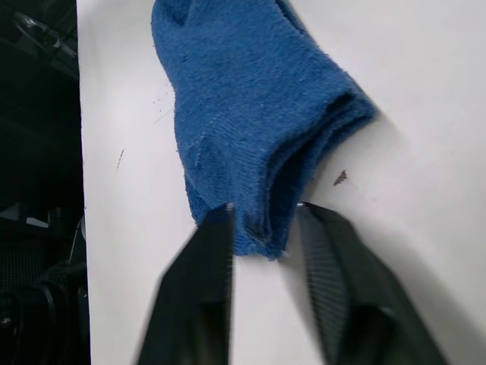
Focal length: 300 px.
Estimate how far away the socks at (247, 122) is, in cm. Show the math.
Physical span ≈ 8.3 cm
Edge pixels: (176, 138), (367, 96)
Span in the image = √((367 − 176)² + (138 − 96)²) = 196 px
Distance = focal length × physical span / span in the image = 300 × 8.3 / 196 = 12.7 cm
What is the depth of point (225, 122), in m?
0.118
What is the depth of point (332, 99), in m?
0.099
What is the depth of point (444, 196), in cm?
9.3
